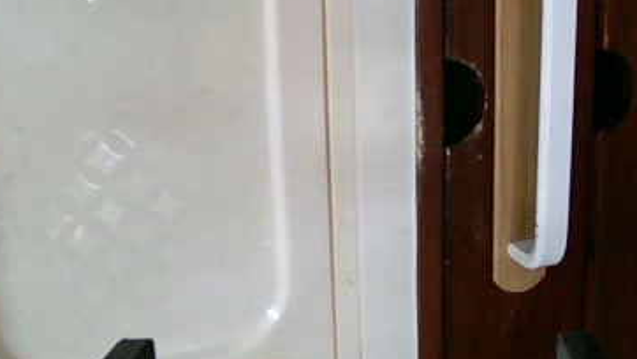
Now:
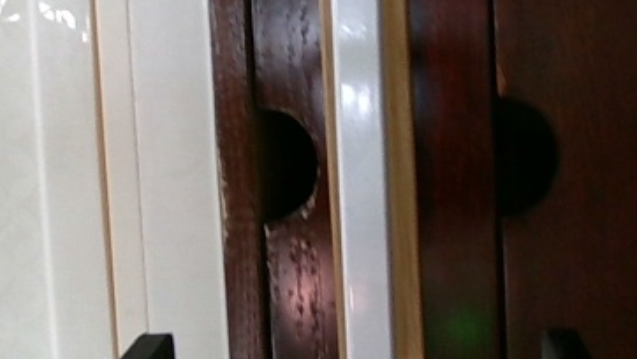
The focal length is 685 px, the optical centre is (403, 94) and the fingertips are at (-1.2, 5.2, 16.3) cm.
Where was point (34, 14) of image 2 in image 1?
out of view
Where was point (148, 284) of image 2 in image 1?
[358, 200]
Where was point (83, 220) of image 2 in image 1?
[308, 154]
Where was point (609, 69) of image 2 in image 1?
out of view
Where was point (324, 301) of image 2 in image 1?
[485, 200]
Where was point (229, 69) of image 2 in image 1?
[430, 30]
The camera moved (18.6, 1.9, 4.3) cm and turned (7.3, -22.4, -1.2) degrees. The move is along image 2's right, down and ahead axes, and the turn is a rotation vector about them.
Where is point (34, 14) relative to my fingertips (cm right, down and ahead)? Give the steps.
Same point in image 1: out of view, so can't triangulate
Depth by eye ≈ 23.7 cm
Right of the camera = (x − centre x) × depth ÷ focal length = (34 − 403) × 23.7 ÷ 685 = -12.8 cm
Down from the camera = (y − centre y) × depth ÷ focal length = (14 − 94) × 23.7 ÷ 685 = -2.8 cm
Offset = (right, down, depth) − fingertips = (-12.8, -2.8, 23.7) − (-1.2, 5.2, 16.3) = (-11.6, -8.0, 7.4) cm
Between the fingers? no
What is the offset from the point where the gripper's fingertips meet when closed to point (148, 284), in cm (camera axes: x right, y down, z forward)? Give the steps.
Same point in image 1: (358, 200)
Lens distortion: small
Without the rotation = (358, 200) rotated by (-7.3, 22.4, 1.2) degrees = (634, 303)
Shift in x = 634 − 148 = 486 px
Pixels from centre = 634 − 403 = 231 px
Depth = (focal length × move right − pixels from centre × move ahead) ÷ shift = (685 × 18.6 − 231 × 4.3) ÷ 486 = (12741 − 993.3) ÷ 486 = 11747.7 ÷ 486 = 24.2 cm
Right of the camera = (x − centre x) × depth ÷ focal length = (148 − 403) × 24.2 ÷ 685 = -9.0 cm
Down from the camera = (y − centre y) × depth ÷ focal length = (284 − 94) × 24.2 ÷ 685 = 6.7 cm
Offset = (right, down, depth) − fingertips = (-9.0, 6.7, 24.2) − (-1.2, 5.2, 16.3) = (-7.8, 1.5, 7.9) cm
Between the fingers? no
